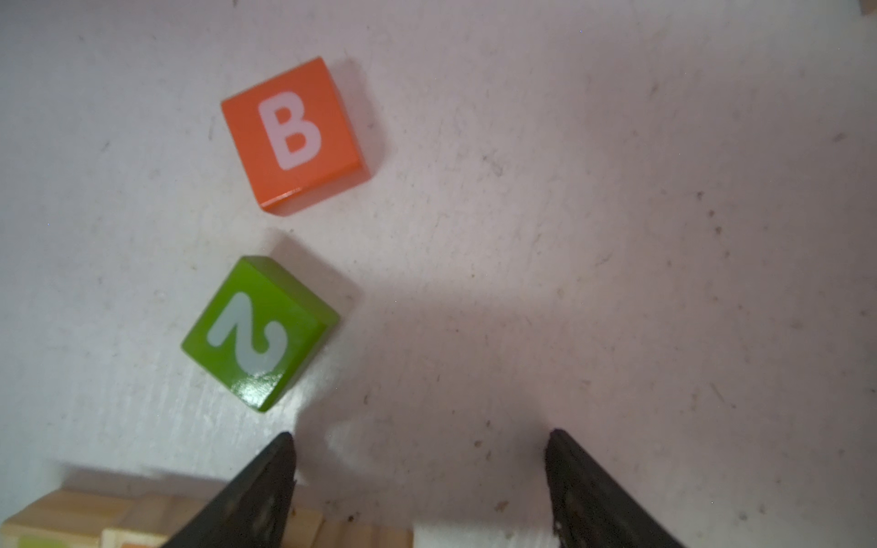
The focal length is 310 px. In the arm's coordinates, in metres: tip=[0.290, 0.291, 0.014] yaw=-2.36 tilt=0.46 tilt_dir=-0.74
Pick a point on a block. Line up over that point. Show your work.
Block: at (263, 326)
Going straight down, the gripper lands at: (429, 437)
Error right in the picture ~ -0.046 m
Error up in the picture ~ 0.036 m
Picture right, in the arm's axes = (cos(yaw), sin(yaw)) = (cos(-2.36), sin(-2.36)) = (-0.710, -0.704)
Picture up, in the arm's axes = (-sin(yaw), cos(yaw)) = (0.704, -0.710)
Move = error right * picture right + error up * picture up = -0.046 * (-0.710, -0.704) + 0.036 * (0.704, -0.710) = (0.058, 0.007) m
Goal = tip + move = (0.290, 0.291) + (0.058, 0.007) = (0.348, 0.298) m
Length of the move = sqrt(0.058**2 + 0.007**2) = 0.058 m
Lined up already (within 0.02 m)? 0.058 >= 0.02, so no
